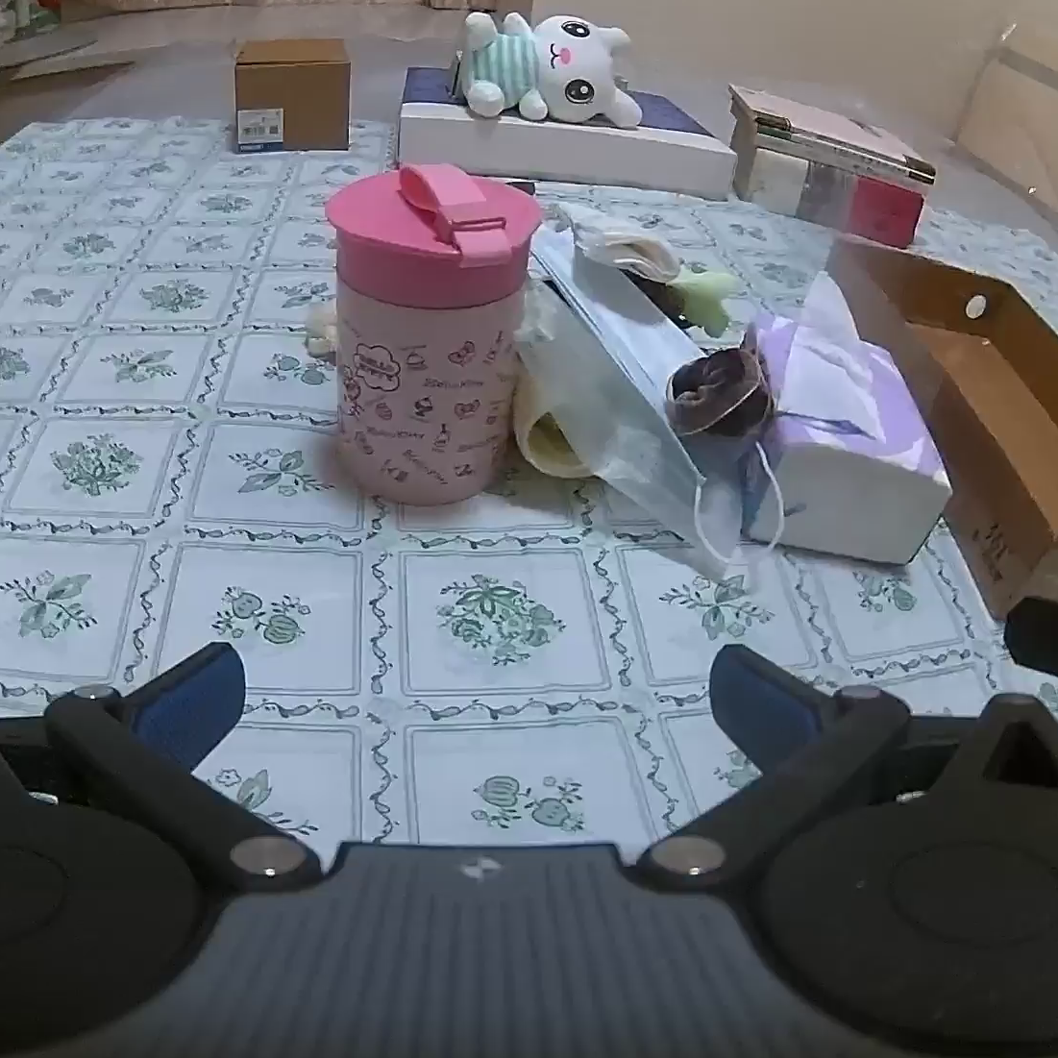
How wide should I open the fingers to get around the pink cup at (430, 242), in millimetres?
About 76 mm.
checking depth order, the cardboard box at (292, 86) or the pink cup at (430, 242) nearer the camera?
That would be the pink cup.
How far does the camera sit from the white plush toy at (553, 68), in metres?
Looks like 0.628 m.
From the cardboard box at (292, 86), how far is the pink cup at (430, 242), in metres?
Looks like 0.529 m.
